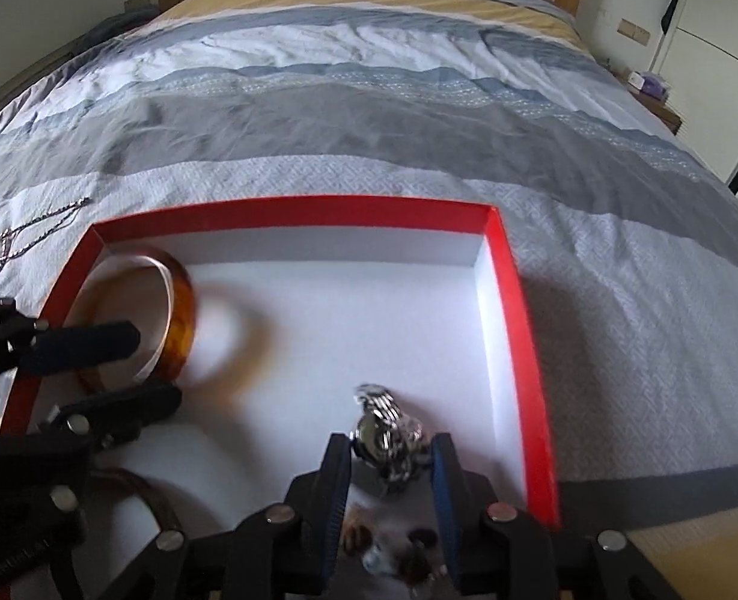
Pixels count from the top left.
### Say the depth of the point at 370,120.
27.5 cm

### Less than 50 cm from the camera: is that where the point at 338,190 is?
yes

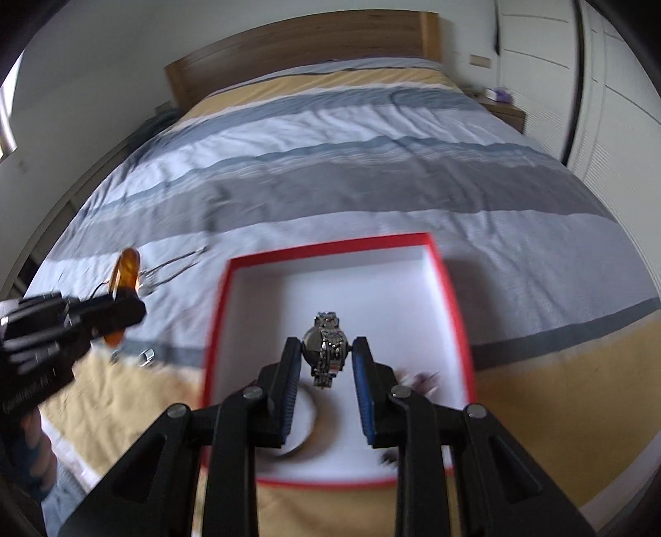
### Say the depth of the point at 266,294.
26.1 cm

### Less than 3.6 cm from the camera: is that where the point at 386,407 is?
no

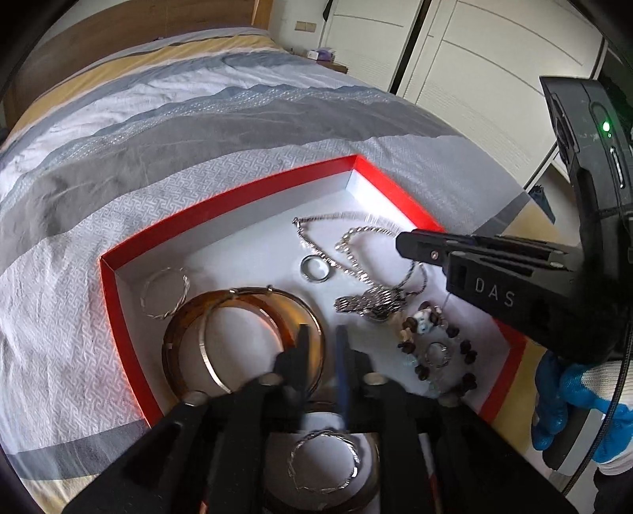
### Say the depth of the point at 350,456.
10.5 cm

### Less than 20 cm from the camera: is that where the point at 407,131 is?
no

